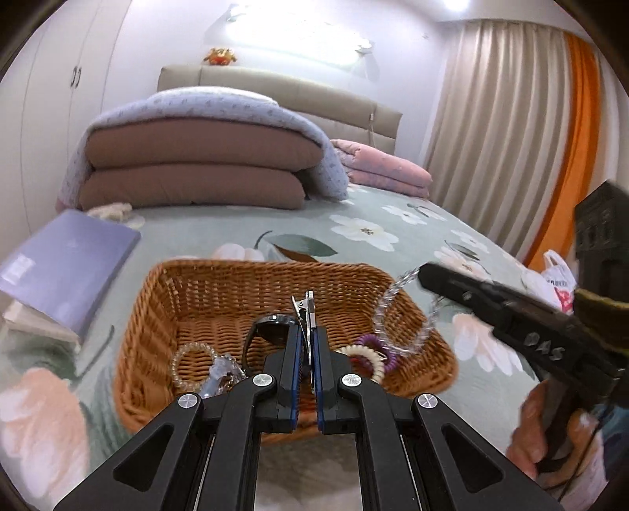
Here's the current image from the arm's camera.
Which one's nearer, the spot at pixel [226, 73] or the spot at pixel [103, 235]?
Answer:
The spot at pixel [103, 235]
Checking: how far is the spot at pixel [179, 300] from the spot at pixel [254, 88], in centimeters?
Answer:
Around 158.0cm
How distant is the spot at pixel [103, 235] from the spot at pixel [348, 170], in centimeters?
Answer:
Around 124.1cm
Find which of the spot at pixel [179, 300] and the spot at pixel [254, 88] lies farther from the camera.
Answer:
The spot at pixel [254, 88]
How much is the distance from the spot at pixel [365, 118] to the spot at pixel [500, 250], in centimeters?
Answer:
Around 138.1cm
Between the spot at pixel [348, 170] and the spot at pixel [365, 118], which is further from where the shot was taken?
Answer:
The spot at pixel [365, 118]
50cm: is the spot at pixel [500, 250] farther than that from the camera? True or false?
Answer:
True
